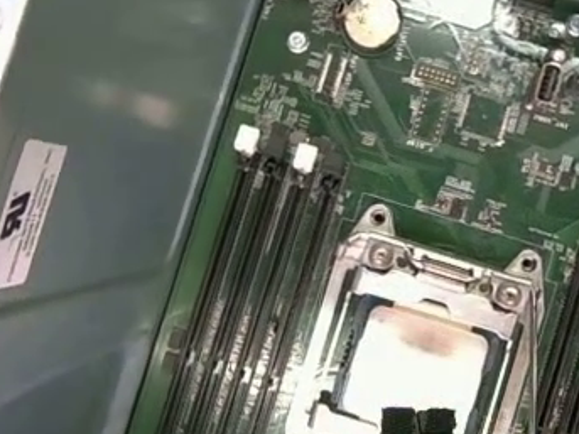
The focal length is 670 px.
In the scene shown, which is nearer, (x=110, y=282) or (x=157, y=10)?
(x=157, y=10)

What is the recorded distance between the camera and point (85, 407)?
215mm

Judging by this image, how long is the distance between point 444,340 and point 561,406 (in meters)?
0.048

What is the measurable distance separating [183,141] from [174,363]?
0.267 ft

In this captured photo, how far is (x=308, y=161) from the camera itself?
22.3 centimetres

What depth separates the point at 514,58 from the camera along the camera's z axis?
0.757 feet

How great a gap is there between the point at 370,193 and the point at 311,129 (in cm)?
3.1

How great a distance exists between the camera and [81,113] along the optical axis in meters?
0.146

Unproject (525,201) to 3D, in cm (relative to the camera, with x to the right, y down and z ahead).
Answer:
(8.4, -0.5, 23.0)

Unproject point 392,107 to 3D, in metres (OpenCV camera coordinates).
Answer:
(0.037, -0.039, 0.237)

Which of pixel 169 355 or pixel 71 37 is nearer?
pixel 71 37

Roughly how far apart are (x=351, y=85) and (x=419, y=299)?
0.261 feet

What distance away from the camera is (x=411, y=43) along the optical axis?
23.6 centimetres

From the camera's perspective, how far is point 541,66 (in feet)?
0.724

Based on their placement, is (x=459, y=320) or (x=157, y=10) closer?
(x=157, y=10)

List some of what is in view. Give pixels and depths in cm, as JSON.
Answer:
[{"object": "silver cpu cover", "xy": [438, 269], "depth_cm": 22.9}]

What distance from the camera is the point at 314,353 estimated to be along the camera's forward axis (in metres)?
0.239

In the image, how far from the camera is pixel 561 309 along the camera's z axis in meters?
0.228
